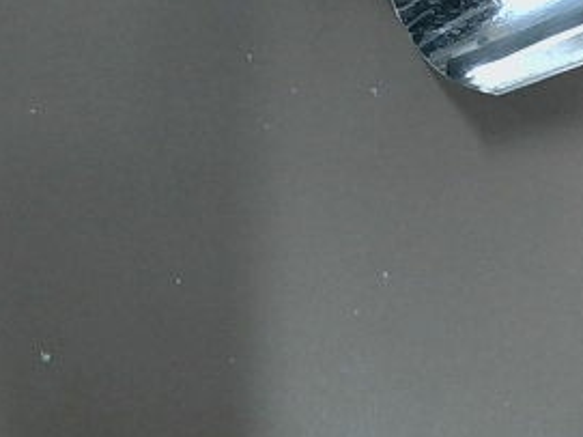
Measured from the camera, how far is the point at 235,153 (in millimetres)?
348

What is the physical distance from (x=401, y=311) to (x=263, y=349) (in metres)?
0.05

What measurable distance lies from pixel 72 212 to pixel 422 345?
128 mm

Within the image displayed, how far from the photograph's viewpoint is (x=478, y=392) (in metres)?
0.34

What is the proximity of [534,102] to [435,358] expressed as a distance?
9.5 centimetres

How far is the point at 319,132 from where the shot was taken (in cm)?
34.4

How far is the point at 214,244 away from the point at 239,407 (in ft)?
0.19

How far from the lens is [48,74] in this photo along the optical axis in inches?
13.90

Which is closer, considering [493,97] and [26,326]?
[493,97]

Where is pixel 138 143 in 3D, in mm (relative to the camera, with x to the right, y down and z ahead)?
(-51, -26, 351)

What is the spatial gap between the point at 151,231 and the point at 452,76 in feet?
0.38

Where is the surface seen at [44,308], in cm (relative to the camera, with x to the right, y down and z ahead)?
(-8.3, 3.1, 35.8)

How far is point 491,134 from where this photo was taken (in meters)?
0.34

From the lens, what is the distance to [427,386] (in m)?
0.35

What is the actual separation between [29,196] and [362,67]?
0.12m

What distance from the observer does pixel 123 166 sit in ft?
1.16

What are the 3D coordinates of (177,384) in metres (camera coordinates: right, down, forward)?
(-0.038, 0.057, 0.355)

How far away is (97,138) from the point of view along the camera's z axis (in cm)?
35.3

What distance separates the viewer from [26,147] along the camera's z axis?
0.35 meters
